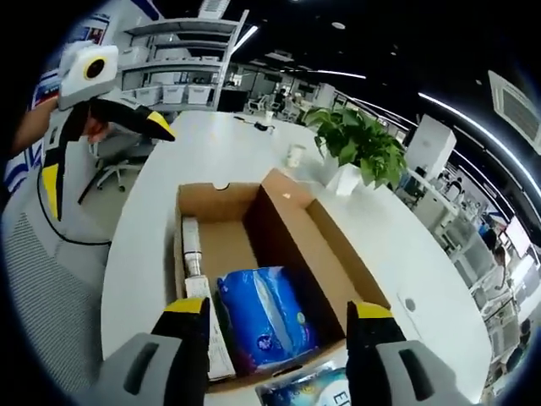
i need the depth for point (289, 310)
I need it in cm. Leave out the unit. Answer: 19.1
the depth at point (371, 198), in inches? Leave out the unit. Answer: 27.7
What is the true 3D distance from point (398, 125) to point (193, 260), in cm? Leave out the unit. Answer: 688.8
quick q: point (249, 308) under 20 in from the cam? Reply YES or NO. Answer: YES.
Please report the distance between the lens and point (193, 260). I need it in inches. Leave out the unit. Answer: 9.2
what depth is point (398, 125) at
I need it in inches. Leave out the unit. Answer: 178.9
